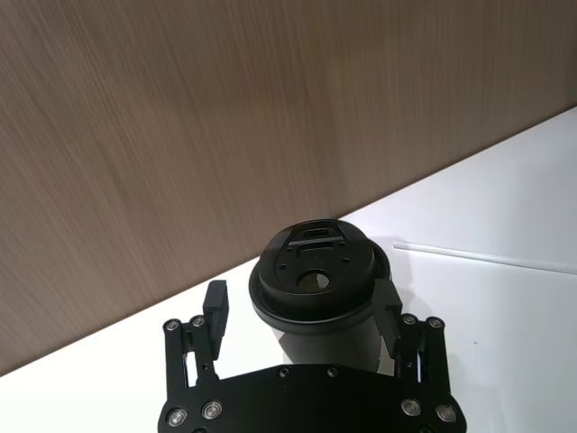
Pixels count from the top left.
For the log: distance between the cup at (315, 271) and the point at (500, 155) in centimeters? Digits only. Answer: 43.4
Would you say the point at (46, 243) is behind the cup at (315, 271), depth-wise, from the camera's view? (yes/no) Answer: Yes
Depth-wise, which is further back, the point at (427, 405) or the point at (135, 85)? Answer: point at (135, 85)
